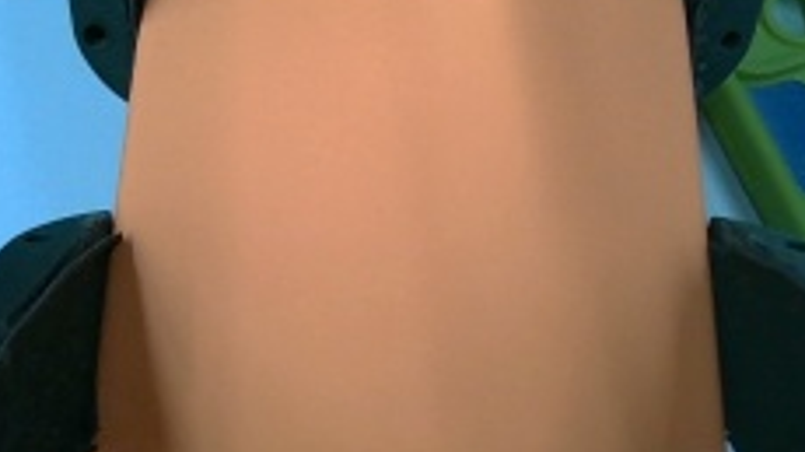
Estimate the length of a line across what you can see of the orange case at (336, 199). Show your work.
Actual span ≈ 6.5 cm
Endpoints: (120, 199), (701, 199)
Span in the image = 701 - 120 = 581 px
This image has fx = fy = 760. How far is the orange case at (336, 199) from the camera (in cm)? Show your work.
Depth = focal length × actual span / span in the image = 760 × 6.5 / 581 = 8.5 cm
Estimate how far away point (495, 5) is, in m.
0.090
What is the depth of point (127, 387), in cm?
8.0
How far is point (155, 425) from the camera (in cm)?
7.9
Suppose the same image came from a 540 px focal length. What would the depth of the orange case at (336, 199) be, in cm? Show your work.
Depth = focal length × actual span / span in the image = 540 × 6.5 / 581 = 6.0 cm
